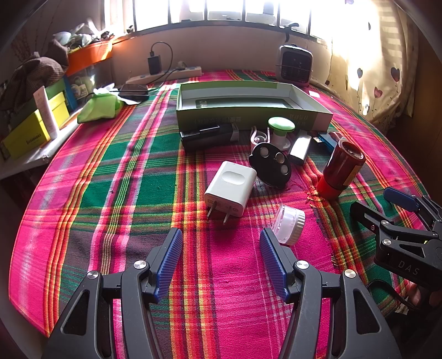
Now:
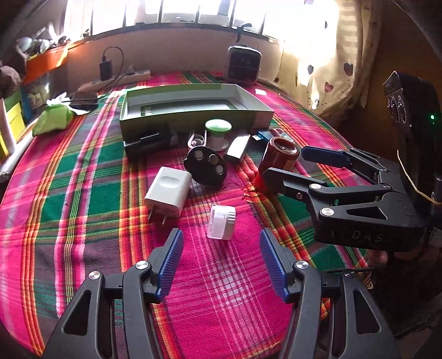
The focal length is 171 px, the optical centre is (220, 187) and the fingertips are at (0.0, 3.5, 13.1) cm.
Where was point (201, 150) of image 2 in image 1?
[266, 147]
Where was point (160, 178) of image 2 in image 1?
[223, 172]
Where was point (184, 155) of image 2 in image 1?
[245, 152]
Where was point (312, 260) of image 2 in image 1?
[366, 274]
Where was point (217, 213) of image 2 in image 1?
[286, 214]
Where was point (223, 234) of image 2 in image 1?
[289, 238]
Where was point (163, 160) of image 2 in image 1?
[224, 155]
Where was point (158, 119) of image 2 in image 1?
[218, 112]
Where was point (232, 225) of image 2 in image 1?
[300, 229]
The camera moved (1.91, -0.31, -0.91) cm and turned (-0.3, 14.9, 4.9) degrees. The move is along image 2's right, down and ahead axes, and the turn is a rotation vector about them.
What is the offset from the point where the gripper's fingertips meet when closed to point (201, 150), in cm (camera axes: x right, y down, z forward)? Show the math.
Match in image 1: (266, 147)
Lens distortion: too large to triangulate
Depth by eye ~ 17.3 cm
Right of the camera = (x - centre x) * depth / focal length = (201 - 220) * 17.3 / 171 = -1.9 cm
Down from the camera = (y - centre y) * depth / focal length = (150 - 187) * 17.3 / 171 = -3.7 cm
Offset = (right, down, depth) - fingertips = (-1.9, -3.7, 17.3) - (0.0, 3.5, 13.1) = (-1.9, -7.2, 4.2) cm
Between the fingers? no
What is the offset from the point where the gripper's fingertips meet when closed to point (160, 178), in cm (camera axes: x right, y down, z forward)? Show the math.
Match in image 1: (223, 172)
Lens distortion: too large to triangulate
Depth by eye ~ 14.7 cm
Right of the camera ~ -5.4 cm
Down from the camera ~ -0.9 cm
Offset = (right, down, depth) - fingertips = (-5.4, -0.9, 14.7) - (0.0, 3.5, 13.1) = (-5.4, -4.4, 1.6) cm
Between the fingers? no
